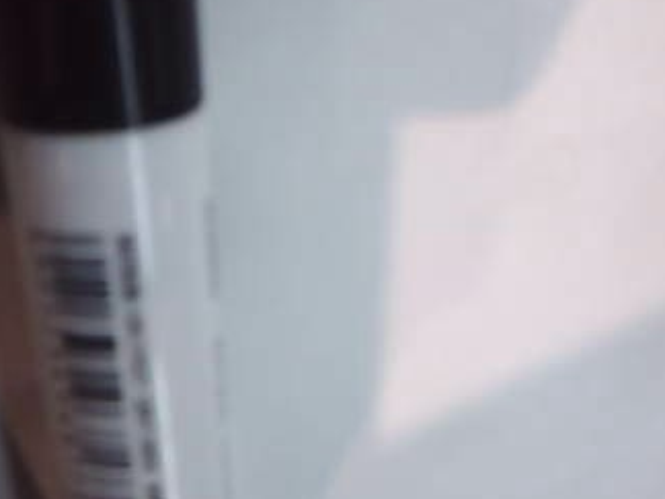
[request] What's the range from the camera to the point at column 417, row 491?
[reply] Depth: 10.2cm.
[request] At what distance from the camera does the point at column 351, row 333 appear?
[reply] 9.1cm from the camera.
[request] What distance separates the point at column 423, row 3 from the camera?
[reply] Estimated at 8.0cm.
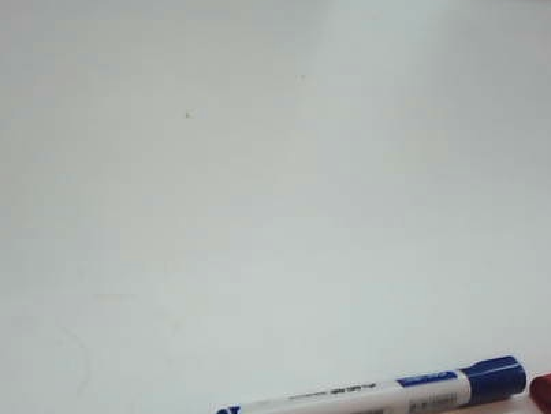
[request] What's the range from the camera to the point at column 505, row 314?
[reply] Depth: 32.2cm.
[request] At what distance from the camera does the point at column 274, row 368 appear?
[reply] 25.7cm from the camera.
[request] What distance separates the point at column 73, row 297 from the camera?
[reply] Estimated at 25.7cm.
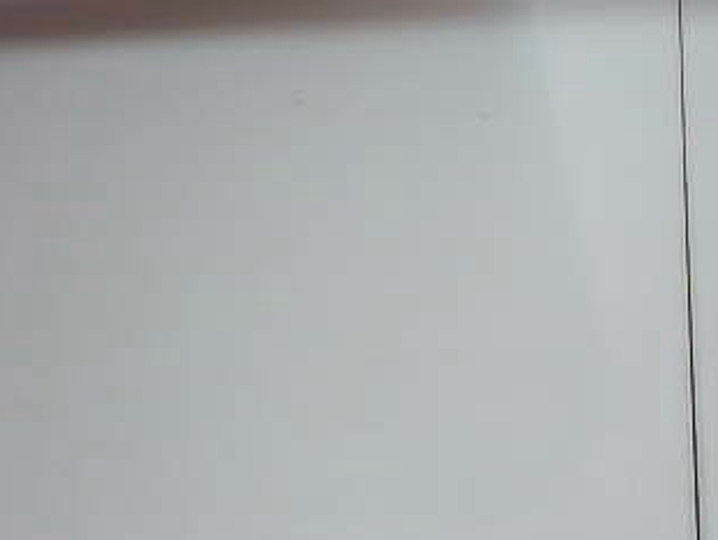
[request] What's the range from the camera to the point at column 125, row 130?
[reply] Depth: 52.8cm.
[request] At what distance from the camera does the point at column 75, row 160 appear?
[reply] 50.6cm from the camera.
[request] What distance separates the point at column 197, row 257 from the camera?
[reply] Estimated at 41.3cm.
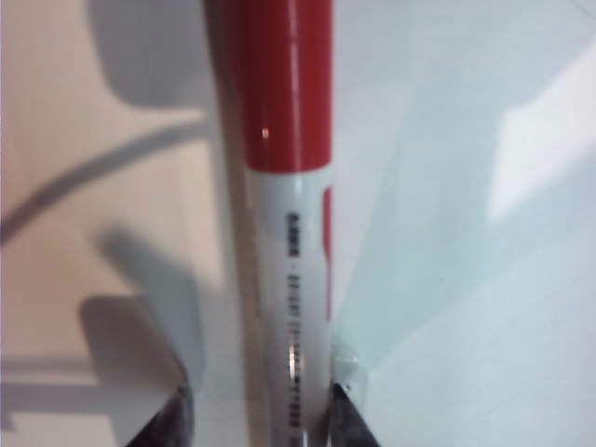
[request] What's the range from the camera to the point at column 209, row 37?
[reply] Depth: 7.6cm.
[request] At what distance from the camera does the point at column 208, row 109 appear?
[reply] 8.2cm from the camera.
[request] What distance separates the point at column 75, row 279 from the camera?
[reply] Estimated at 10.1cm.
